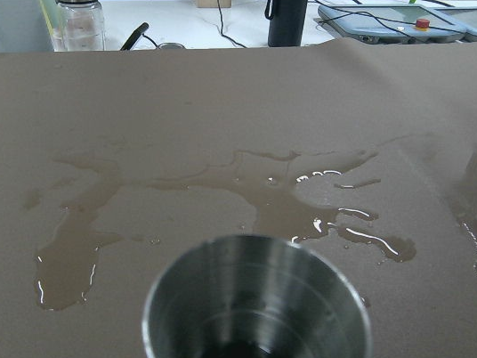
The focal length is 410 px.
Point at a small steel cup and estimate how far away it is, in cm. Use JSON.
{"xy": [256, 305], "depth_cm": 11.3}
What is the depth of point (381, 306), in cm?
22.9
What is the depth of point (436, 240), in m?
0.27
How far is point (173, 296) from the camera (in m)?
0.10
